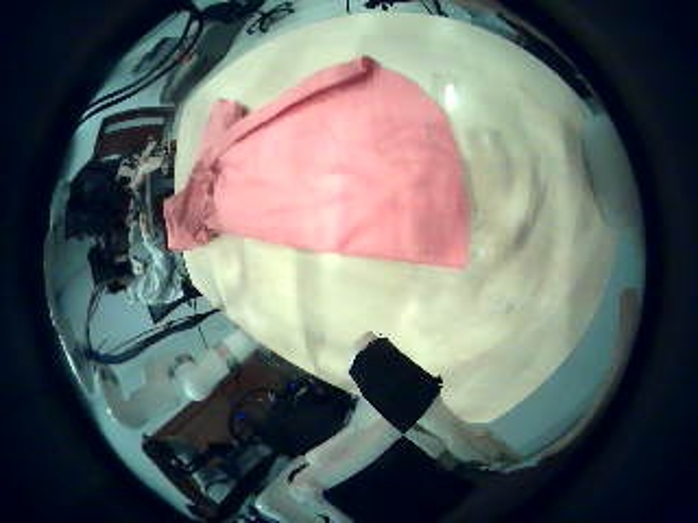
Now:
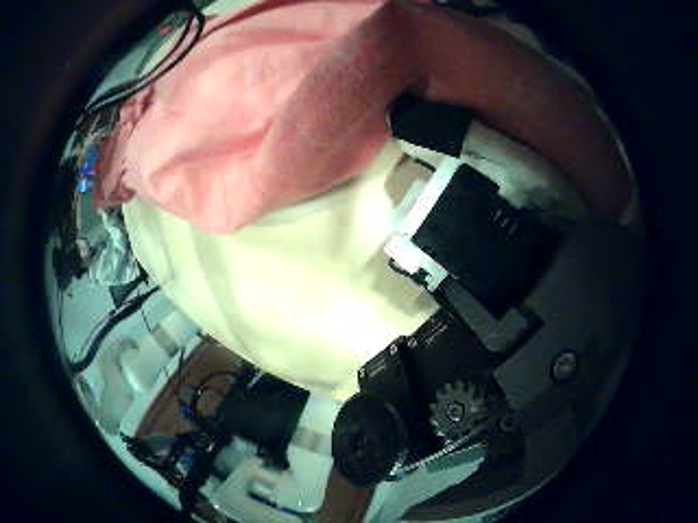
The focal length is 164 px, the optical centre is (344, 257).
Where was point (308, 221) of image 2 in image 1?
[391, 273]
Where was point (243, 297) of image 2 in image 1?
[332, 317]
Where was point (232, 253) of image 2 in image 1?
[333, 289]
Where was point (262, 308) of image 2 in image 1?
[347, 324]
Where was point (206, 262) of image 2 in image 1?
[303, 294]
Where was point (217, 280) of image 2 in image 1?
[310, 306]
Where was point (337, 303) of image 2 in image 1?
[402, 317]
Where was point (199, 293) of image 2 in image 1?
[283, 315]
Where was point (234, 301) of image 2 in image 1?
[322, 321]
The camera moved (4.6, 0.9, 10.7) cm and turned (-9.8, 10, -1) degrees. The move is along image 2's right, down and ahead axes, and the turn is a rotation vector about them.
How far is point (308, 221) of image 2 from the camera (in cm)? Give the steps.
Same point in image 1: (391, 273)
Lens distortion: small
With the camera's turn undone = (391, 273) rotated by (9.8, -10, 1) degrees = (361, 245)
Disparity in x = 361 - 308 = 53 px
Pixels from centre = 361 - 344 = 17 px
Depth = (focal length · move right - pixels from centre · move ahead) / disparity = (164 · 4.6 - 17 · 10.7) / 53 = (754.4 - 181.9) / 53 = 572.5 / 53 = 10.8 cm
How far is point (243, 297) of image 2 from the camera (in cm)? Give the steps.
Same point in image 1: (332, 317)
Lens distortion: too large to triangulate
Depth by eye ≈ 16.5 cm
